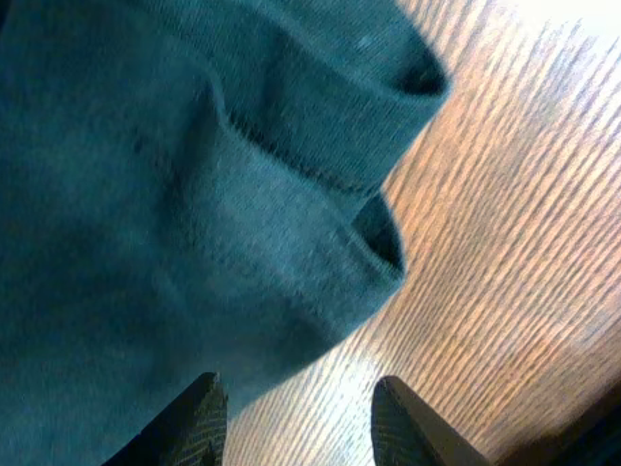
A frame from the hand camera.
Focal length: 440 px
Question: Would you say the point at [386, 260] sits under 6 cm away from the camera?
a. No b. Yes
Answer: a.

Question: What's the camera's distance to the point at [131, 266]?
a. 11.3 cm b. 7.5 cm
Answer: a.

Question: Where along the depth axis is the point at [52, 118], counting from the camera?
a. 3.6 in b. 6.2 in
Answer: a.

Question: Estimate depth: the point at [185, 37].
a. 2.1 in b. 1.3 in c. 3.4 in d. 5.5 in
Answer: c.

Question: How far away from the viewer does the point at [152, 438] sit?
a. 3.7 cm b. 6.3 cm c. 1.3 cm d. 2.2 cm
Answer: b.

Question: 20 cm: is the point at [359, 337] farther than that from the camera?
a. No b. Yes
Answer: a.

